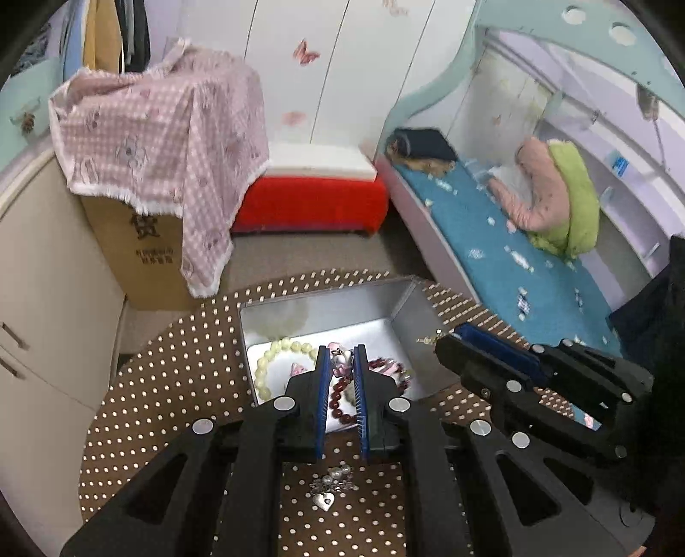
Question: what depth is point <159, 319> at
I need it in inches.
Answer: 35.1

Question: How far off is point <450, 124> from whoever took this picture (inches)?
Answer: 50.2

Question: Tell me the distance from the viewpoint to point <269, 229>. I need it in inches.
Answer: 48.6

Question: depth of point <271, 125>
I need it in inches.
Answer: 43.8

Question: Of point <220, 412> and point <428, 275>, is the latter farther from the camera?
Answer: Yep.

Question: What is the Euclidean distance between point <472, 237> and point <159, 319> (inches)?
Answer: 51.5

